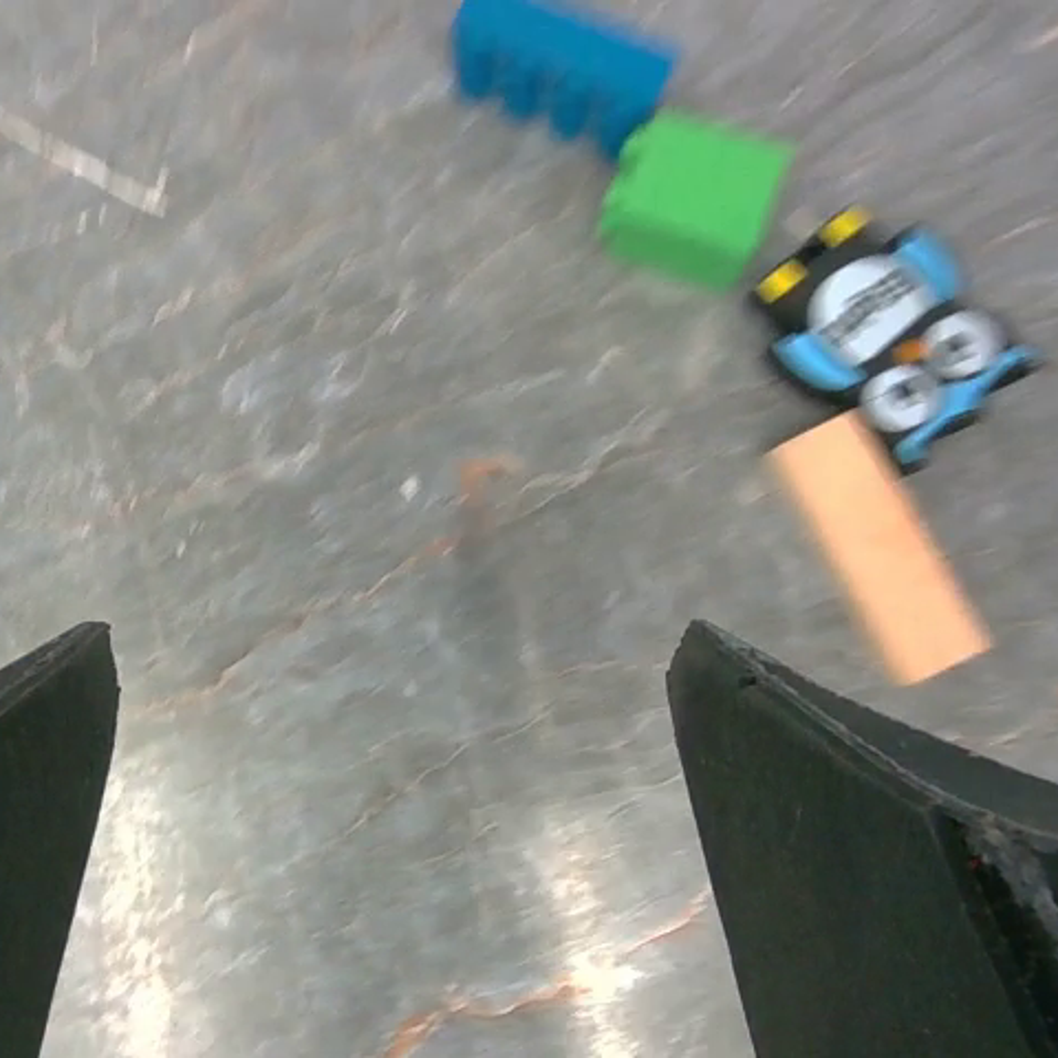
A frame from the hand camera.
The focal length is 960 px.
Operator: At which pixel can you see an orange block, and how far away, in inches?
Robot: (878,547), 10.7 in
Operator: Does the green block measure wider than 4.3 in across?
Robot: No
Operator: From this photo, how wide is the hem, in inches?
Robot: I'd need a view that shows the hem, and this one doesn't.
Operator: At which pixel can you see a blue block, and how far away, in inches?
Robot: (558,62), 10.8 in
